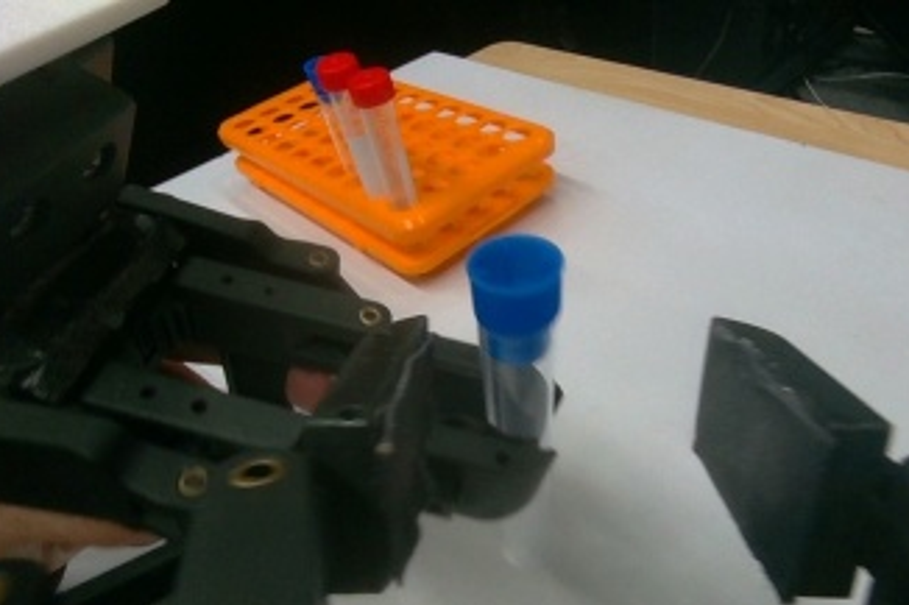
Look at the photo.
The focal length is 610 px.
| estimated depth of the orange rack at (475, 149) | 36.8 centimeters |
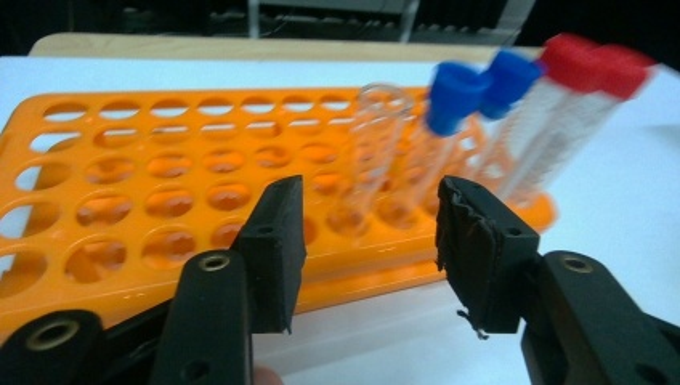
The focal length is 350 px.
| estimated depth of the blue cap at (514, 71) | 10.8 centimeters |
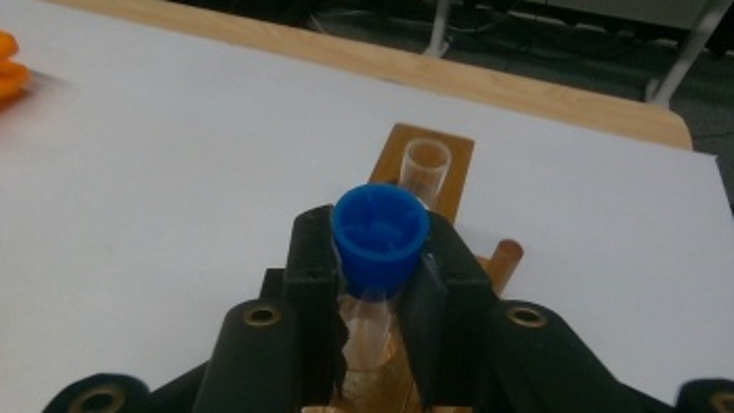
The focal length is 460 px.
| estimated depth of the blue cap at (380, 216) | 9.6 centimeters |
